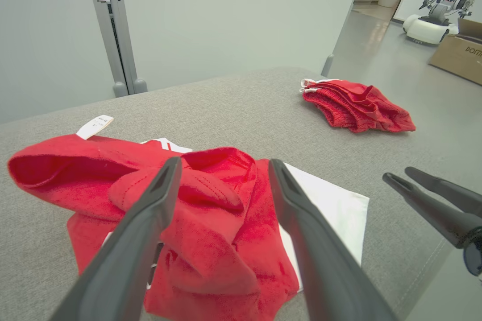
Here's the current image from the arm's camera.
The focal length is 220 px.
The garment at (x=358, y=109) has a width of 3.1 in.
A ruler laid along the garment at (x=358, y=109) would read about 7.3 in.
